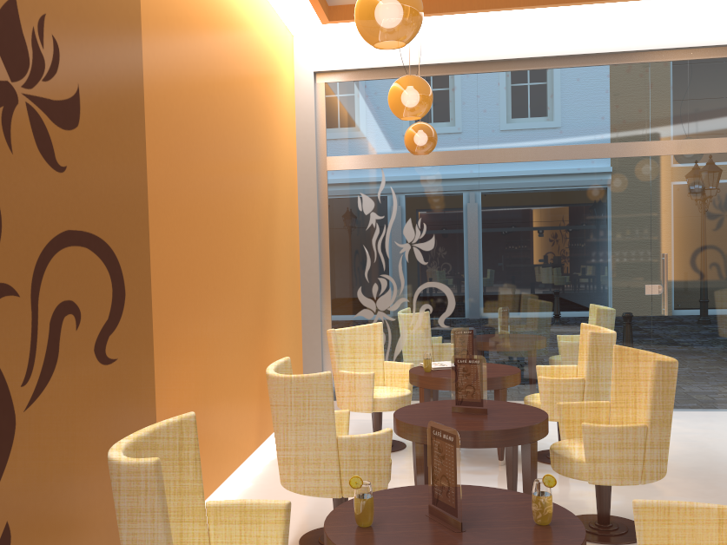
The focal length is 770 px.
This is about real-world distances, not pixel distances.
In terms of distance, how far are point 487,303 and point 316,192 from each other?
81.7 inches

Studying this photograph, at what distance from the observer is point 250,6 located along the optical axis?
620cm

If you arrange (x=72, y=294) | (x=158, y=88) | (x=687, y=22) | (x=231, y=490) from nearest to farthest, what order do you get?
1. (x=72, y=294)
2. (x=158, y=88)
3. (x=231, y=490)
4. (x=687, y=22)

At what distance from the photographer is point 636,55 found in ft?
25.0

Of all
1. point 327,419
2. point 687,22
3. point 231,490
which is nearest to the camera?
point 327,419

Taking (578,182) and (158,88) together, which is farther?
(578,182)

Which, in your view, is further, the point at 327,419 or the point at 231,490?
the point at 231,490

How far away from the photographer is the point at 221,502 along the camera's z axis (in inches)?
113

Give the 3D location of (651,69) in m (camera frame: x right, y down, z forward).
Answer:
(2.78, -1.95, 7.61)

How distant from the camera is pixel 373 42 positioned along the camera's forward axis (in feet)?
11.0

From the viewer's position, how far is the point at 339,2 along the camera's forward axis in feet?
24.0

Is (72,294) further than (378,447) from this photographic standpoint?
No

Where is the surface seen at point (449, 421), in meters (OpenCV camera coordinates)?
(0.47, 0.82, 4.22)

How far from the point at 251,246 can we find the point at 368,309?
7.36ft

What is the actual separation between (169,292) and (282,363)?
0.76 metres

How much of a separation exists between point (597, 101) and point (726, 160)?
4.41 ft

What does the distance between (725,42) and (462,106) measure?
249 cm

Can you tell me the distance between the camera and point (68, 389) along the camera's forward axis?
3063 millimetres

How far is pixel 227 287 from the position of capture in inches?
210

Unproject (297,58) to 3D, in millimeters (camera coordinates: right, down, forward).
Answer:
(-676, -2185, 7910)

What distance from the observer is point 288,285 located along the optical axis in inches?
290

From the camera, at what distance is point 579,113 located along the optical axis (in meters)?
7.70

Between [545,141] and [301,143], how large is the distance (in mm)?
2442
